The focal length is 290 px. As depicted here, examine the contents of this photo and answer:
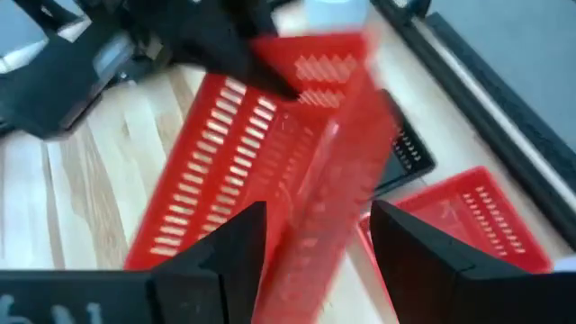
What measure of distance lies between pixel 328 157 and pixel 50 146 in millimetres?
554

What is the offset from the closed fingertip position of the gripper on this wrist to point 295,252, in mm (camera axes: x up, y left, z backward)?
(-15, 8, -2)

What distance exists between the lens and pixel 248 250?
0.248 ft

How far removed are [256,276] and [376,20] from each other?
51.6cm

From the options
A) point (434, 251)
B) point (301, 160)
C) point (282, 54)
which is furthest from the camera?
point (301, 160)

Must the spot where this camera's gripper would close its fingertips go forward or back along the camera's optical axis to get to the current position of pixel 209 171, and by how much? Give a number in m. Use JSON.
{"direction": "forward", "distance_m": 0.087}

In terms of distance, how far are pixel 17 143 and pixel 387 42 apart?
64.5 centimetres

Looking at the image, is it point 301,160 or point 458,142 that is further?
point 458,142

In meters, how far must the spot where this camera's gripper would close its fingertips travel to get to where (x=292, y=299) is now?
0.039

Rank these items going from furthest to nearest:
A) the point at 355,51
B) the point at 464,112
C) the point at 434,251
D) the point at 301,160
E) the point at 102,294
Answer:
the point at 464,112, the point at 301,160, the point at 355,51, the point at 434,251, the point at 102,294

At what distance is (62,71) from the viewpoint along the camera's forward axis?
113mm

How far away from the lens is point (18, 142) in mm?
490

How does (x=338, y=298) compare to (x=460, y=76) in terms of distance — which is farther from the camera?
(x=460, y=76)

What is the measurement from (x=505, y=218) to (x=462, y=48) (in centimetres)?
28.1

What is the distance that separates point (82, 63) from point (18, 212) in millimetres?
482

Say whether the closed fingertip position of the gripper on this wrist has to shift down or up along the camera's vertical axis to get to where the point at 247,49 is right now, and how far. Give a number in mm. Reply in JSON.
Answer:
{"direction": "up", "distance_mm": 82}

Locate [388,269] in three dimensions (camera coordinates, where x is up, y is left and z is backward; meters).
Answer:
(-0.032, -0.030, -0.089)

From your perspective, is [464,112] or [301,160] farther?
[464,112]

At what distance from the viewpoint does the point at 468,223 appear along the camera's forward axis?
356 millimetres

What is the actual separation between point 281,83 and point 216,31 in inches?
1.97

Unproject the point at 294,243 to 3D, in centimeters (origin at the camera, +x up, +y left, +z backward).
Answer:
(-3.0, -0.2, -10.9)

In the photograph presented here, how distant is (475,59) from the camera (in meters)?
0.442

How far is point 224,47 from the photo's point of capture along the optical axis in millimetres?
149

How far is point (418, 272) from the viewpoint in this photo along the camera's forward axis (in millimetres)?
72

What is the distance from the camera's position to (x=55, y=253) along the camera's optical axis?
0.411 m

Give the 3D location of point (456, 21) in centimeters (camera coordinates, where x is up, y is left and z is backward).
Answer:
(30.5, -35.7, -61.6)

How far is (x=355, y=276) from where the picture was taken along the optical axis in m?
0.354
